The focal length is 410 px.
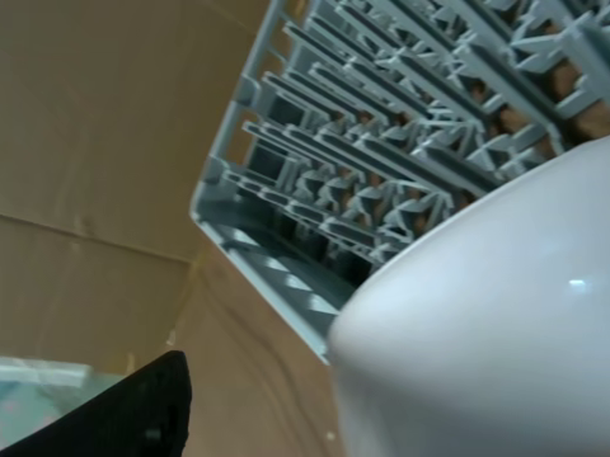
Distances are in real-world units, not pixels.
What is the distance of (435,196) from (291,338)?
21.0 cm

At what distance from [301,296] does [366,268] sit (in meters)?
0.082

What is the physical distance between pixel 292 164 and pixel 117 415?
425 millimetres

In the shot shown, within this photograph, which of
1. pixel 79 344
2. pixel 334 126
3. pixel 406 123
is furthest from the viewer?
pixel 79 344

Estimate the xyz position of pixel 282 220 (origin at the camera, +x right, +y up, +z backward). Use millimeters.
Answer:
(-23, 9, -464)

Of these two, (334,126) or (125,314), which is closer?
(334,126)

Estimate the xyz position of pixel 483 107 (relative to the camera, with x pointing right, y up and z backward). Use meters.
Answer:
(0.119, 0.081, -0.265)

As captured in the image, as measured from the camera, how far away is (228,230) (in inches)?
16.14

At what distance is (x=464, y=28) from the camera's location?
0.306 m

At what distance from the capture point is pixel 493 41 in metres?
0.264

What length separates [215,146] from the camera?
1.527 feet

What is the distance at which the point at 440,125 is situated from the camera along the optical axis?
293 millimetres

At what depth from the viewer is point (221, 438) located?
1.531 feet

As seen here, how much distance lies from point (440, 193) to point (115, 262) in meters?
0.549

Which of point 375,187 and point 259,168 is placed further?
point 259,168

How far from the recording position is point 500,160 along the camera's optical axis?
24.2cm

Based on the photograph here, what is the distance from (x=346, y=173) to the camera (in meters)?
0.388

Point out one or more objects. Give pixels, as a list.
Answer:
- white bowl (542,292)
